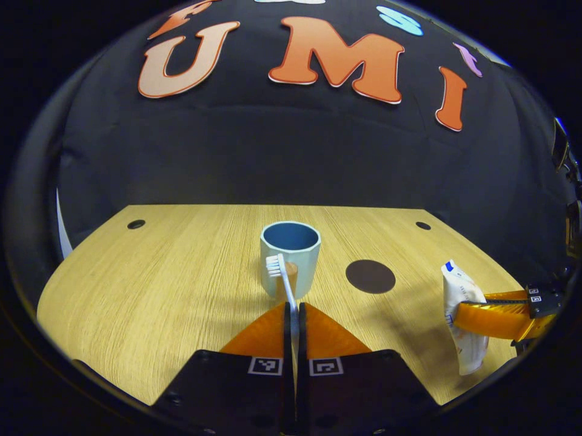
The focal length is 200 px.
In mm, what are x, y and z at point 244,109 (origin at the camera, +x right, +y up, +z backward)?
(-112, 294, -384)

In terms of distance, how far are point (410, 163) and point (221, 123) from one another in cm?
54.4

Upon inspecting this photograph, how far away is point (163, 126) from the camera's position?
37.6 centimetres

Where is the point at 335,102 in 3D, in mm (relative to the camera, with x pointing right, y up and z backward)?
(107, 322, -385)

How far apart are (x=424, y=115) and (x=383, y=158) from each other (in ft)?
0.71

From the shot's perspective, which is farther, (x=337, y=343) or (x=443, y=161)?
(x=443, y=161)

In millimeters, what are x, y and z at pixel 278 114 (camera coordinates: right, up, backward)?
(-30, 281, -400)

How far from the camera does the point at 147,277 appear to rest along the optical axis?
25.0cm

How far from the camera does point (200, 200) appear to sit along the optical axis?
528mm

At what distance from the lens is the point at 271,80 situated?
0.34m

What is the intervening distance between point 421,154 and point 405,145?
7.1 cm

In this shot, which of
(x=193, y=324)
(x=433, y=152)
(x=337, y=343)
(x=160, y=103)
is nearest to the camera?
(x=337, y=343)

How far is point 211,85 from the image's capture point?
13.01 inches

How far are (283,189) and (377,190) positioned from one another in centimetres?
28.9

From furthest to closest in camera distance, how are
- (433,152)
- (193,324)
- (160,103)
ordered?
(433,152)
(160,103)
(193,324)

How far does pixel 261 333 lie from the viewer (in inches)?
3.48

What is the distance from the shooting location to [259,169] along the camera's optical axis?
0.49 meters

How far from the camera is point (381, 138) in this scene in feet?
1.49

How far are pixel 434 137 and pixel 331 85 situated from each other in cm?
36.0

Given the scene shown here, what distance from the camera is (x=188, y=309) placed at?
0.21m

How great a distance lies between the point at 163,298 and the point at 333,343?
26.3 cm

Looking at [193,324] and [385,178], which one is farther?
[385,178]

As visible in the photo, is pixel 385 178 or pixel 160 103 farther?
pixel 385 178
